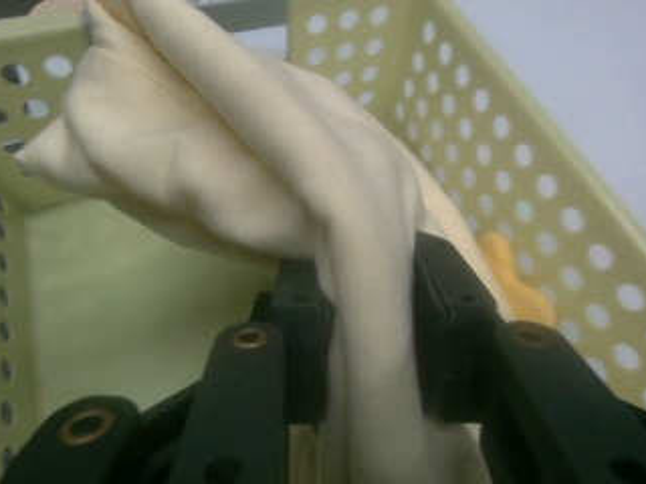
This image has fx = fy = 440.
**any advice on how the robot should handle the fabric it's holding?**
keep a firm grip and lift it slowly so the loose folds don't snag on the container's edge.

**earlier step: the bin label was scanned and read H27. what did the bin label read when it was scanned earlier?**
the bin label read H27.

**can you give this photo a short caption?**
gripper holding fabric over a plastic basket

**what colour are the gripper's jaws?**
the gripper's jaws are black, maybe with a slight dark green tint.

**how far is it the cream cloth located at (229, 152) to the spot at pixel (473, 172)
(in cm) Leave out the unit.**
13.3

